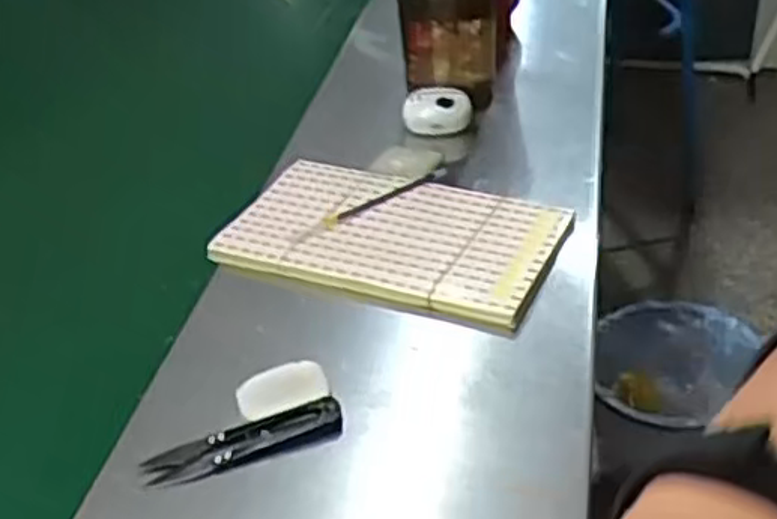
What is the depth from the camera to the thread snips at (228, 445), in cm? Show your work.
Opposite edges: (143, 478), (342, 411)
Physical size parallel to the image plane ≈ 10.6 cm
Apparent size = √((342 − 143)² + (478 − 411)²) = 210 px
Focal length ≈ 910 px
Distance = focal length × physical size ÷ apparent size = 910 × 10.6 ÷ 210 = 45.9 cm
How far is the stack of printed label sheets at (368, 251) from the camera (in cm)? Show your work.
Opposite edges: (243, 210), (546, 275)
Physical size parallel to the image plane ≈ 19.7 cm
Apparent size = √((546 − 243)² + (275 − 210)²) = 310 px
Distance = focal length × physical size ÷ apparent size = 910 × 19.7 ÷ 310 = 57.8 cm
